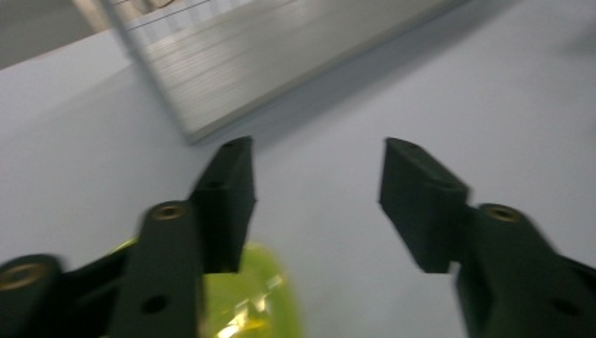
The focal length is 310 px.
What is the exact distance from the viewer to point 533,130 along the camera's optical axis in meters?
0.236

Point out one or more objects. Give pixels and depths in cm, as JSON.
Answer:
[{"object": "container", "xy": [246, 302], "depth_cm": 17.5}]

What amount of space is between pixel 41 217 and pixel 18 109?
0.467ft

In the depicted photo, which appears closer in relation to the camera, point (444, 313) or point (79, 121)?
point (444, 313)

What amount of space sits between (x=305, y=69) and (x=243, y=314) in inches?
8.02

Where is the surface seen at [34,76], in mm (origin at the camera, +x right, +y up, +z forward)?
(-279, 98, 321)

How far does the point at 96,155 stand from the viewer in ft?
0.830

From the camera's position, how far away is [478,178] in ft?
0.704

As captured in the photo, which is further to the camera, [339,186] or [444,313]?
[339,186]

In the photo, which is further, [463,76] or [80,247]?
[463,76]

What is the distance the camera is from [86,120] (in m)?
0.278

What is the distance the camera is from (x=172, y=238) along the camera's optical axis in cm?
6.7

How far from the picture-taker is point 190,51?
30.7cm

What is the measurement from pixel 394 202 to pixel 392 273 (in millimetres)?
98

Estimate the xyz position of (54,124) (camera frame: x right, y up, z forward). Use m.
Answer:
(-0.224, 0.041, 0.278)

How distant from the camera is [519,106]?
0.823ft

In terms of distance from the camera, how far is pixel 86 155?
254mm

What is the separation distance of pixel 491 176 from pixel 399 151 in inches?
6.25
